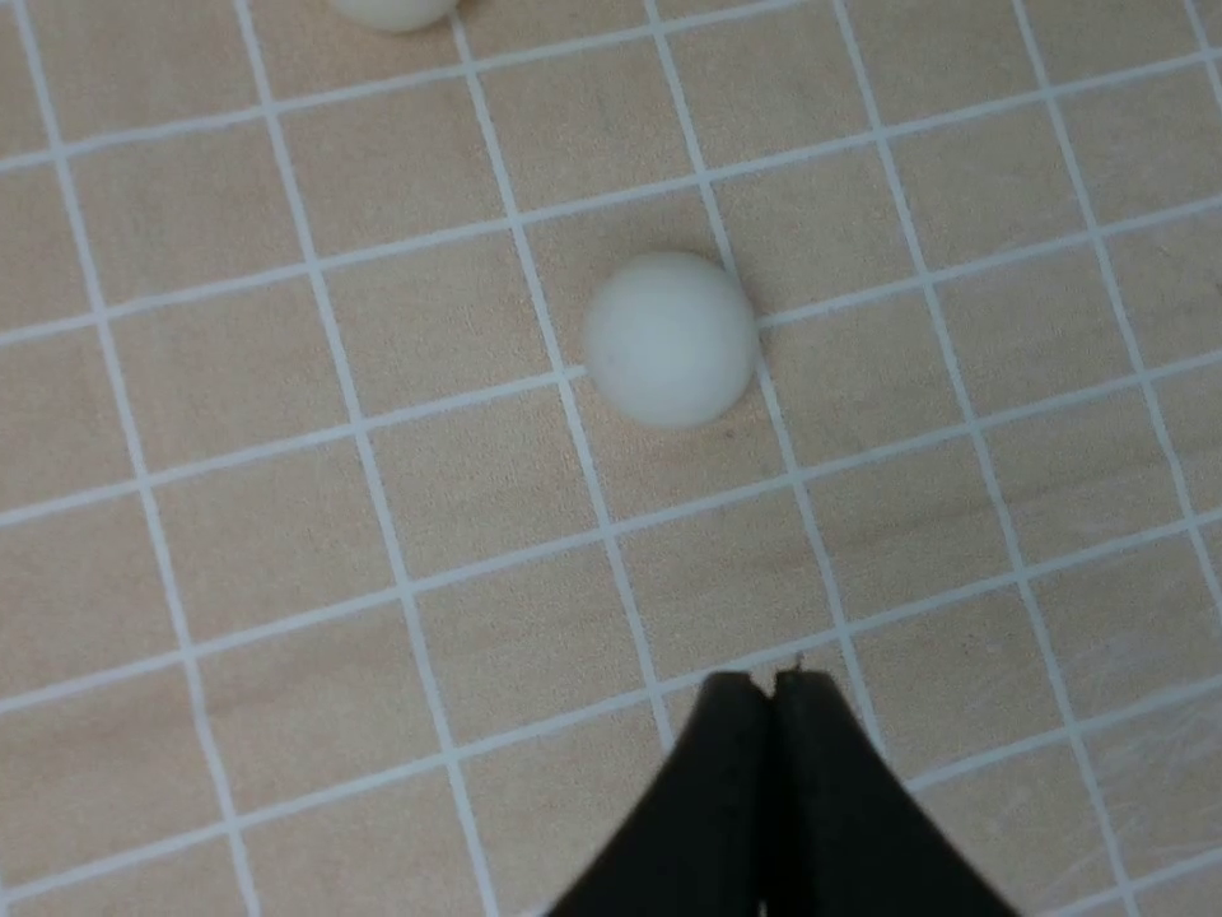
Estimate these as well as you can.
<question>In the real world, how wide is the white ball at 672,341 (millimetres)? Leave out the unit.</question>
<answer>38</answer>
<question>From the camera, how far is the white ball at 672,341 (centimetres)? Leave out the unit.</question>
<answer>24.7</answer>
